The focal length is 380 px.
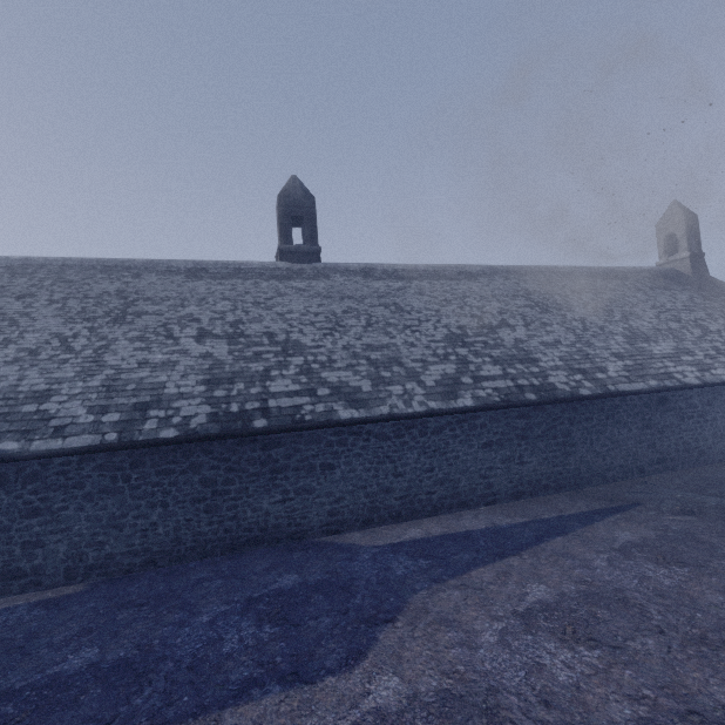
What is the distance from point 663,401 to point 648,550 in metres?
7.30

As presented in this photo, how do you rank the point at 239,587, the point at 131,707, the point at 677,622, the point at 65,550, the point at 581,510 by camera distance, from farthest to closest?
1. the point at 581,510
2. the point at 65,550
3. the point at 239,587
4. the point at 677,622
5. the point at 131,707

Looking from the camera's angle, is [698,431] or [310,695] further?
[698,431]

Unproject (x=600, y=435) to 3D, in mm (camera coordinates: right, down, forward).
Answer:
(7654, 2345, 12068)

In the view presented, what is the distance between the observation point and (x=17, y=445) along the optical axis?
26.0 ft

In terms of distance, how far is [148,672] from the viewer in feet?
17.7

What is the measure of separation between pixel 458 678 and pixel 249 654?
9.88 ft

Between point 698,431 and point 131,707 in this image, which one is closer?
point 131,707

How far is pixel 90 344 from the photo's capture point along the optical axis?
10545 mm

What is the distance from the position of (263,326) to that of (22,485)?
276 inches

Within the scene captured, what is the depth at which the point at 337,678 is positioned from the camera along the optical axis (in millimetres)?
5045

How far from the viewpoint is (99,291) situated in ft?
41.8

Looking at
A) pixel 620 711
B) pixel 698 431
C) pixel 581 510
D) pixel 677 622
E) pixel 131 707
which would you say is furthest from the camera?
pixel 698 431

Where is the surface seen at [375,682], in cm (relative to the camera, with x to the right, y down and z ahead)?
(18, 415, 494)

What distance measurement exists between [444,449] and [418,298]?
7151 mm

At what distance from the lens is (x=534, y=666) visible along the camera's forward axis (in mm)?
4990

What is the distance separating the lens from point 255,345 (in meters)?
11.6

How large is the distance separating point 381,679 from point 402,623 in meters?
1.15

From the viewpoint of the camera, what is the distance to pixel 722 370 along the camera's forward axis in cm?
1407

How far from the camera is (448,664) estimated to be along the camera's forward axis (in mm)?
5139

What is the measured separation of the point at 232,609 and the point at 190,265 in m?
12.5

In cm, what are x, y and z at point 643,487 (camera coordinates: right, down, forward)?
(857, 379, 1144)

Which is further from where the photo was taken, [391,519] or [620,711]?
[391,519]
